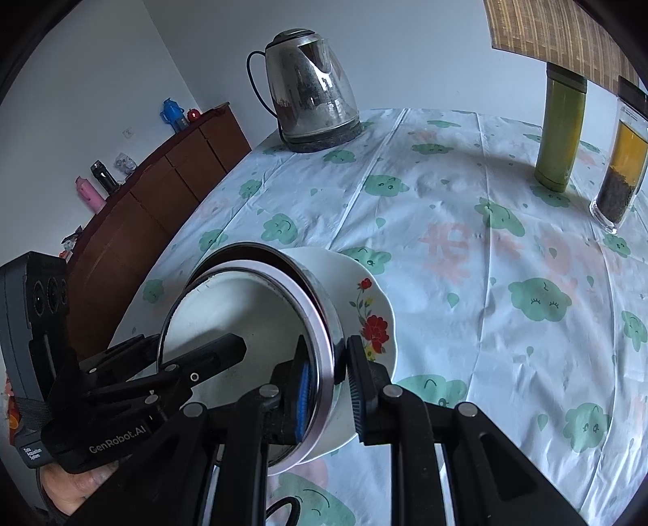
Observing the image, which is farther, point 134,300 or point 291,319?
point 134,300

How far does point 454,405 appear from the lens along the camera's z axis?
0.150 m

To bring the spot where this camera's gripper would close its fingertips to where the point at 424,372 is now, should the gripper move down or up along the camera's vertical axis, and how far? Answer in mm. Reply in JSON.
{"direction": "down", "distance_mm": 36}

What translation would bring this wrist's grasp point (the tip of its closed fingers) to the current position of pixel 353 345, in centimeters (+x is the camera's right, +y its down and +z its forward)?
(1.1, -0.6, -1.9)

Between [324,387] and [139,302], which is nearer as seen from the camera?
[324,387]

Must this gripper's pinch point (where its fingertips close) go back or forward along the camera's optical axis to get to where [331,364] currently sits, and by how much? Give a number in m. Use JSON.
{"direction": "back", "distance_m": 0.031}

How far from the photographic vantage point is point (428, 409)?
0.069m

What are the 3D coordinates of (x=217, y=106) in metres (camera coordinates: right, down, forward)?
(-1.056, -1.660, 1.804)

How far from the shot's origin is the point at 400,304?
209mm

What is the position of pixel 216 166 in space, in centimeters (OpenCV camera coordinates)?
(-98.9, -100.2, 190.5)

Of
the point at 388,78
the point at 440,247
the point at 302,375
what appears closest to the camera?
the point at 302,375

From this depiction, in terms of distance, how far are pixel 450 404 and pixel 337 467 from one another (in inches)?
3.81

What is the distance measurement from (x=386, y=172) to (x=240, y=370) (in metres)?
0.308

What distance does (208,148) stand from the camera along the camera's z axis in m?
1.771

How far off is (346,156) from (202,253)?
0.278m

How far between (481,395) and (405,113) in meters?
0.555

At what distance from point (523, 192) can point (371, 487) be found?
36.7cm

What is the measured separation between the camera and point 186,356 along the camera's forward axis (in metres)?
0.117

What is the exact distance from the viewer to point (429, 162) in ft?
1.035

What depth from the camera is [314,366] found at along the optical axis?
9.7 centimetres

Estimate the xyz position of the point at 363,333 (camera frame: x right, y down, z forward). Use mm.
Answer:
(26, 39, 173)

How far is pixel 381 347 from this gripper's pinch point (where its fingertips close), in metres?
0.043

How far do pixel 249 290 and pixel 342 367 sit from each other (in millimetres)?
66

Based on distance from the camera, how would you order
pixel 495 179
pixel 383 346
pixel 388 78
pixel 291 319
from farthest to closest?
pixel 388 78
pixel 495 179
pixel 383 346
pixel 291 319

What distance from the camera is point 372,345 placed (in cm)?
16.1

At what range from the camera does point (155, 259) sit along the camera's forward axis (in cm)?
159.6

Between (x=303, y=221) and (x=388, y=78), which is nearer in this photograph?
(x=303, y=221)
